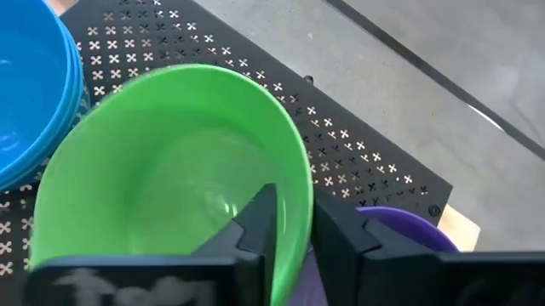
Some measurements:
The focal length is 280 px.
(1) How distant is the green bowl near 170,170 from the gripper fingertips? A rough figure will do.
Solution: approx 7 centimeters
